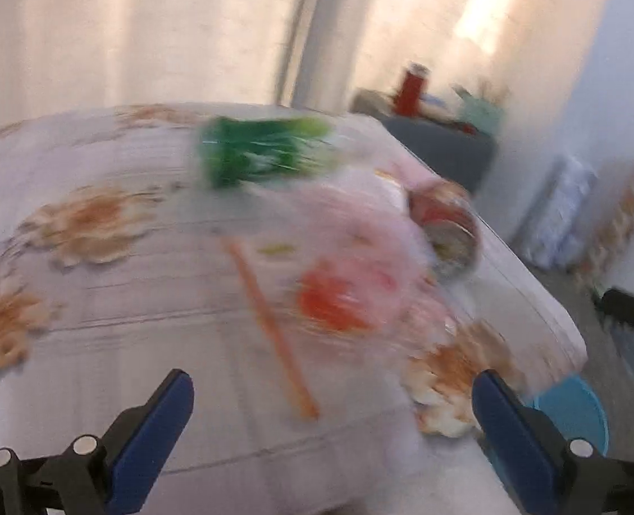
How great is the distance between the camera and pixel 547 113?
3.361 feet

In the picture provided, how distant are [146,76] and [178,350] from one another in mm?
977

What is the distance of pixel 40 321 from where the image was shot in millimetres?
154

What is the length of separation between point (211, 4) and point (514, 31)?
116.0 centimetres

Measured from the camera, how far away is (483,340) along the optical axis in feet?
0.748

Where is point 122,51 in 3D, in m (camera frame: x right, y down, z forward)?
(-0.562, -0.602, 0.747)

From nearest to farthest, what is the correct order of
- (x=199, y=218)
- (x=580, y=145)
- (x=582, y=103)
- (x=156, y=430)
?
(x=156, y=430) < (x=199, y=218) < (x=582, y=103) < (x=580, y=145)

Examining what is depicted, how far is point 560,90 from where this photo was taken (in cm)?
94.7

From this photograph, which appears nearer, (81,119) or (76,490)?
(76,490)

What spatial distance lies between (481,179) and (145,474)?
139.9 centimetres

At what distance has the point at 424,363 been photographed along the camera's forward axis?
201 millimetres

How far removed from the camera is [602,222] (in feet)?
3.832

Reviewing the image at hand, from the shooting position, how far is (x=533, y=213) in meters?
1.234

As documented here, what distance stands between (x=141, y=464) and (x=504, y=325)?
0.267 m

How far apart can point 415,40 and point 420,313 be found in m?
1.217

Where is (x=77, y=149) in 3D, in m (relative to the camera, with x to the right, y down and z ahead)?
(-0.272, -0.127, 0.308)

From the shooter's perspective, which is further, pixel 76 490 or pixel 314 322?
pixel 314 322

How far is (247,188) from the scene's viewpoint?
0.313m

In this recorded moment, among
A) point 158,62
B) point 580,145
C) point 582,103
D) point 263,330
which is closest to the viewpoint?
point 263,330

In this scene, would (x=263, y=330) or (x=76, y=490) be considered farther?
(x=263, y=330)

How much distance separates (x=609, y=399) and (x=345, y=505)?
1218 millimetres

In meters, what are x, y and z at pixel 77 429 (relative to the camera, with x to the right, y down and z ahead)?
(-0.115, 0.079, 0.119)

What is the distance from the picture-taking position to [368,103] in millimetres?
1050
